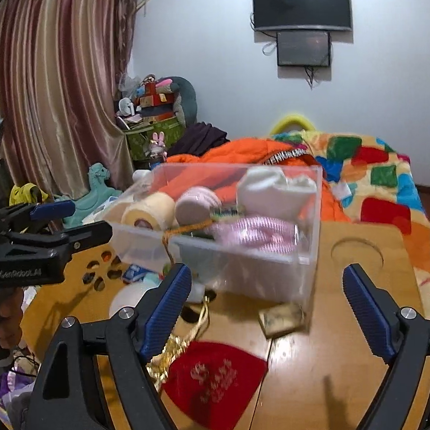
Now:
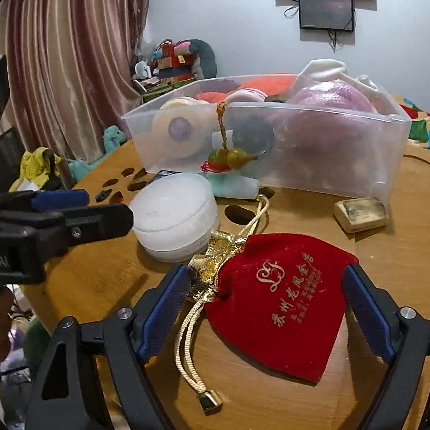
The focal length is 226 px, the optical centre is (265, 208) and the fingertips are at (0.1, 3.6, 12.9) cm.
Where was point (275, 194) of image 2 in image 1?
[216, 298]
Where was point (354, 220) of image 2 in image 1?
[269, 329]
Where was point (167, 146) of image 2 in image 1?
[134, 238]
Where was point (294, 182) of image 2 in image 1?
[231, 289]
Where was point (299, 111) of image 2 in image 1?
[223, 253]
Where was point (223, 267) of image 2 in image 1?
[172, 364]
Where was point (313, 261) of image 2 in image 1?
[231, 364]
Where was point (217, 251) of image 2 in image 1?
[169, 349]
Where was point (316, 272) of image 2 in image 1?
[232, 371]
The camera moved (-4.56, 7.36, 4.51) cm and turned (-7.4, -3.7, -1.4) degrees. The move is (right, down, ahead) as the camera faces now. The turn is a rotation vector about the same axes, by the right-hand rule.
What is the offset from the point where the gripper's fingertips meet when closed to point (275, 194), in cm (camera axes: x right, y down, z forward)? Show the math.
Same point in image 1: (216, 298)
Lens distortion: too large to triangulate
Depth: about 18.3 cm
Right of the camera = (x - centre x) * depth / focal length = (275 - 265) * 18.3 / 226 = 0.8 cm
Down from the camera = (y - centre y) * depth / focal length = (194 - 208) * 18.3 / 226 = -1.1 cm
Offset = (right, down, depth) - fingertips = (0.8, -1.1, 18.3) - (0.1, 3.6, 12.9) = (0.7, -4.7, 5.4) cm
Would closing now pinch that exact spot? no
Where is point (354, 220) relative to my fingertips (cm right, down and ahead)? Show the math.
Same point in image 1: (269, 329)
Lens distortion: too large to triangulate
Depth: about 14.0 cm
Right of the camera: about 5.9 cm
Down from the camera: about 0.8 cm
Offset = (right, down, depth) - fingertips = (5.9, 0.8, 14.0) - (0.1, 3.6, 12.9) = (5.8, -2.8, 1.1) cm
Would closing now pinch that exact spot? no
